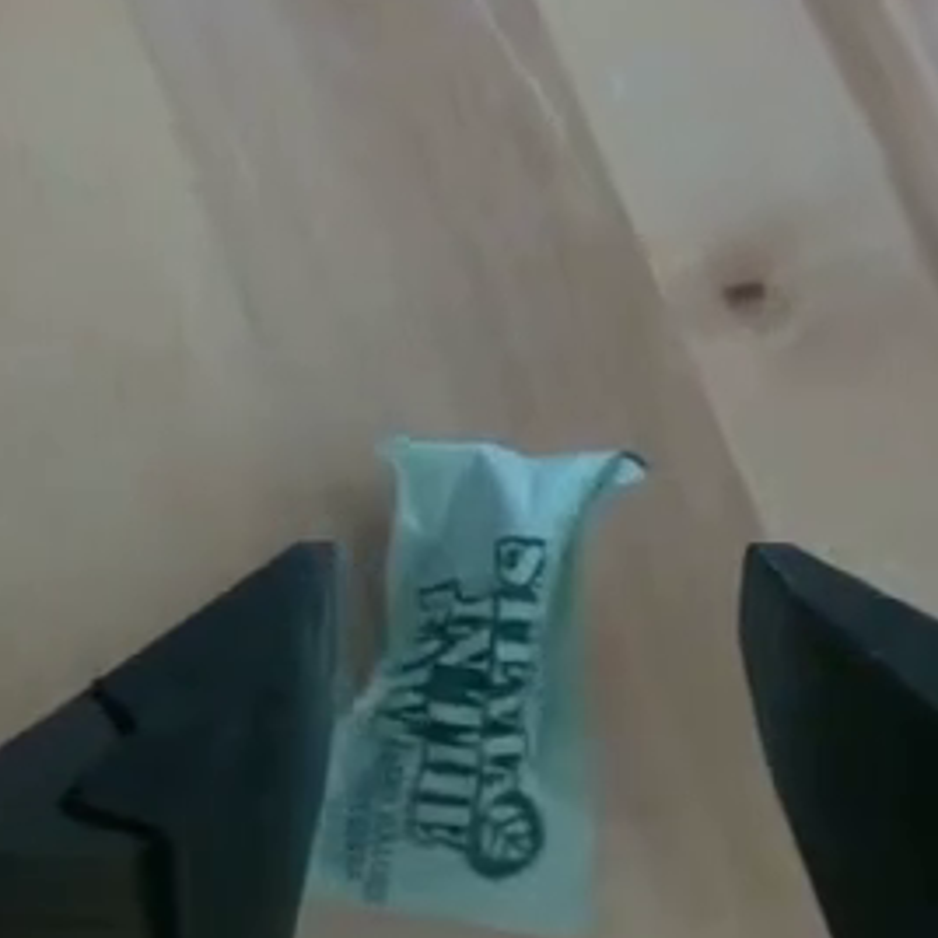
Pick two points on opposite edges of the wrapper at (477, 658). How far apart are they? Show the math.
Real span: about 4.7 cm
Endpoints: (446, 917), (504, 445)
Span in the image = sqrt((504 - 446)^2 + (917 - 445)^2) = 476 px
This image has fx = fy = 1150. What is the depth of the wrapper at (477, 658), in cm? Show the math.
Depth = focal length * real span / span in the image = 1150 * 4.7 / 476 = 11.4 cm
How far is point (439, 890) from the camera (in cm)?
11.2
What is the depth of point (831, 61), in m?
0.137
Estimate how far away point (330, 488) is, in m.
0.124
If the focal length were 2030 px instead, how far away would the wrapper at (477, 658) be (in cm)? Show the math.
Depth = focal length * real span / span in the image = 2030 * 4.7 / 476 = 20.0 cm
